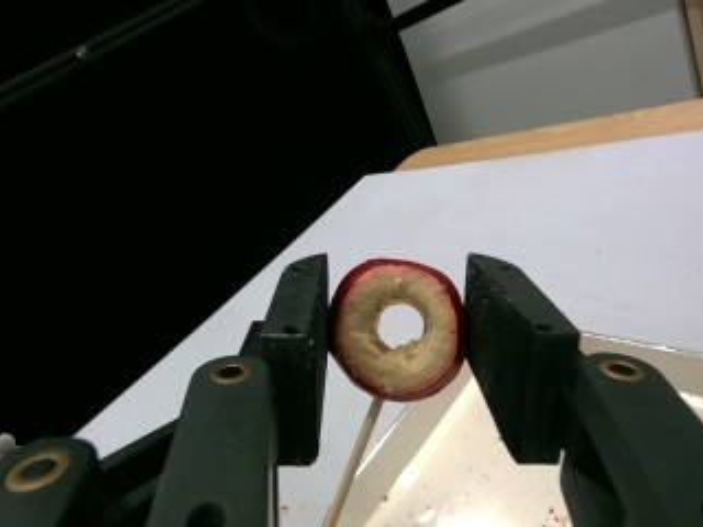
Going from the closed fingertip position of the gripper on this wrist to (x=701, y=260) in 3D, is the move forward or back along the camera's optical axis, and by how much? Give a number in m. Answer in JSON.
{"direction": "forward", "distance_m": 0.128}

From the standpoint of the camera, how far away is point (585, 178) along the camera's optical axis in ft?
1.169

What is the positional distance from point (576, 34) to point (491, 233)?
4.186 ft

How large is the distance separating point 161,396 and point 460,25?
1.533 m

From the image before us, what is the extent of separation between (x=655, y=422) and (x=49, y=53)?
118.0 centimetres

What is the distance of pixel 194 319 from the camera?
1.148 meters

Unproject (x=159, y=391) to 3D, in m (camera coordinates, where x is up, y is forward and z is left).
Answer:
(-0.116, 0.431, 0.173)

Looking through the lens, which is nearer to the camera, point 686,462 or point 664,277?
point 686,462

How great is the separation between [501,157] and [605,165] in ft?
0.529

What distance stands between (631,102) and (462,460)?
146.4 cm

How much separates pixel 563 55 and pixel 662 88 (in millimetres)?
285

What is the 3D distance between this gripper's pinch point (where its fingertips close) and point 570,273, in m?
0.210

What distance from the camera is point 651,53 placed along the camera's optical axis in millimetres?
1248

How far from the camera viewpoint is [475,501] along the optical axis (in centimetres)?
19.8

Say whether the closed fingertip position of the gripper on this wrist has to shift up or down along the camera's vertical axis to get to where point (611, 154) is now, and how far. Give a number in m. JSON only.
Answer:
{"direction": "up", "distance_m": 0.090}

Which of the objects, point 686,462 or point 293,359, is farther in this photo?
point 293,359

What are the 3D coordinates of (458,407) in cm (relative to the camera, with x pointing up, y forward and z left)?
(-7.4, 24.4, -5.5)

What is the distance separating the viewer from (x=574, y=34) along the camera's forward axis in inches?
52.92

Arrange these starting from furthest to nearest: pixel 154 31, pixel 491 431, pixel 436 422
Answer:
pixel 154 31 → pixel 436 422 → pixel 491 431

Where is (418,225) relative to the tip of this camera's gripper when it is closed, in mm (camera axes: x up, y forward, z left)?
(42, 328, -52)

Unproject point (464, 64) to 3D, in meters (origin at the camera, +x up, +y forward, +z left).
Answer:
(0.677, 1.616, -0.386)

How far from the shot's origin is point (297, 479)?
265 mm

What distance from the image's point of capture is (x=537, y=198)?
1.215ft

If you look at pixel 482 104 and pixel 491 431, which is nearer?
pixel 491 431

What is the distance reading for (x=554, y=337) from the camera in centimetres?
6.9

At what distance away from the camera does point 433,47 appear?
165.4cm

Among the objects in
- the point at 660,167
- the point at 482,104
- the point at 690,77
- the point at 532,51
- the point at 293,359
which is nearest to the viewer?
the point at 293,359
